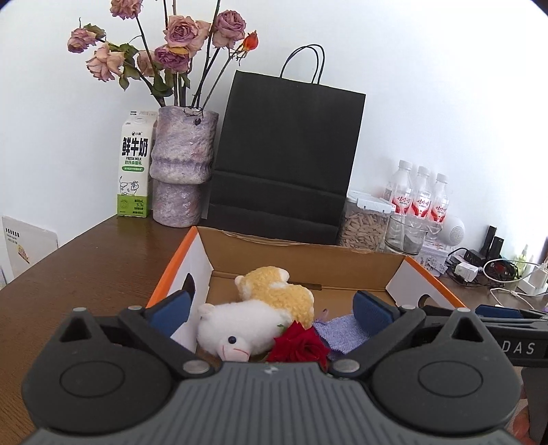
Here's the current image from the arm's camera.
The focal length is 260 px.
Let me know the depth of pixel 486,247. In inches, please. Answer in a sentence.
The estimated depth of pixel 486,247 from the camera is 23.9 in.

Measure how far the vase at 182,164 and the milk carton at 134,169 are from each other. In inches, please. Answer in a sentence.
In the real scene, the vase at 182,164 and the milk carton at 134,169 are separated by 4.9 in, point to point.

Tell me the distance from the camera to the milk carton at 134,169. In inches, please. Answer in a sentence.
Along the camera's viewing axis, the milk carton at 134,169 is 18.8 in out.

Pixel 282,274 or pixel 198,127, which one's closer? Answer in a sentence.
Pixel 198,127 and pixel 282,274 differ in depth, and the closer of them is pixel 282,274.

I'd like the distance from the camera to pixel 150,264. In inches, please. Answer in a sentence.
Measured from the camera, pixel 150,264 is 13.8 in away.

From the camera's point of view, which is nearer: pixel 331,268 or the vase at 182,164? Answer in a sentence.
Between pixel 331,268 and the vase at 182,164, the one that comes first in depth is pixel 331,268.

